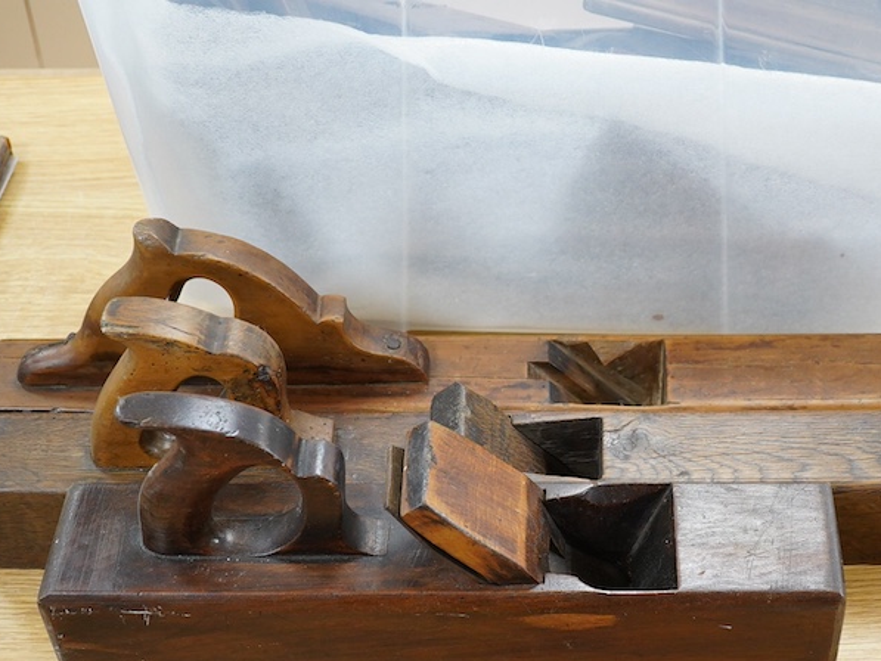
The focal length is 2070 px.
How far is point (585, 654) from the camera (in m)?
1.10
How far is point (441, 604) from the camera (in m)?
1.07
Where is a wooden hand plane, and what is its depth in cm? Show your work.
Pixel: (436, 576)
Edges: (52, 558), (843, 593)
Size in pixels = √((843 - 52)² + (593 - 558)²) = 792 px
True size ≈ 41.4 cm
Depth = focal length · true size / size in pixels = 2070 · 41.4 / 792 = 108.2 cm
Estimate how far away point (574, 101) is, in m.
1.16
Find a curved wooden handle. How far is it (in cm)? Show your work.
Pixel: (251, 298)
Edges: (30, 351), (425, 348)
Size in pixels = √((425 - 30)² + (351 - 348)²) = 395 px
True size ≈ 22.2 cm
Depth = focal length · true size / size in pixels = 2070 · 22.2 / 395 = 116.3 cm
